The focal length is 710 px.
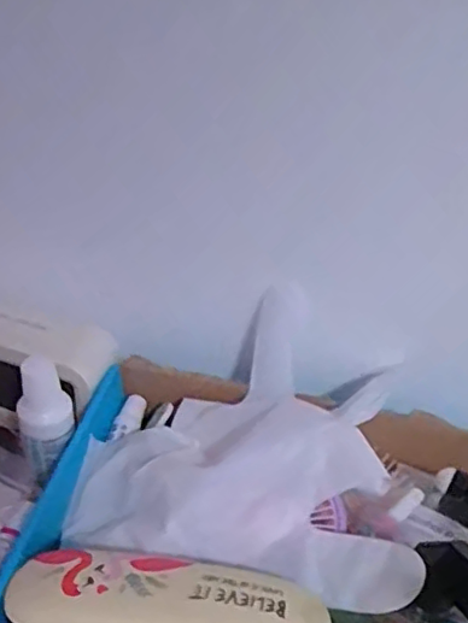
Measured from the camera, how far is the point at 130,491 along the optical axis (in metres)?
0.391

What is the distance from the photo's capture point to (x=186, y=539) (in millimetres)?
356

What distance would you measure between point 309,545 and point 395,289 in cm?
15.8

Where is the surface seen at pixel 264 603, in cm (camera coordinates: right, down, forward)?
(1.5, 13.5, 31.1)

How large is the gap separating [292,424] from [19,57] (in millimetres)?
288

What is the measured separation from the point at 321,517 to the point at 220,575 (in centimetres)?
7.1

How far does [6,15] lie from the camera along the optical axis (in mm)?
445

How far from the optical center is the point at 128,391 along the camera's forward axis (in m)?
0.462

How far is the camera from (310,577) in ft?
1.145

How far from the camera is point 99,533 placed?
0.384 metres

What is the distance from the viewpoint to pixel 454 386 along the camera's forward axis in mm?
457

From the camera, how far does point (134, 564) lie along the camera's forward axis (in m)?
0.330

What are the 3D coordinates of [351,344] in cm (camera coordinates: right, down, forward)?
(7.0, 2.3, 45.0)

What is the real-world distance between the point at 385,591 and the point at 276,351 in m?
0.171

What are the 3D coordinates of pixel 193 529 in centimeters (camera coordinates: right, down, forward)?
(-2.1, 11.5, 35.8)

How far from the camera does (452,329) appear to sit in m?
0.439
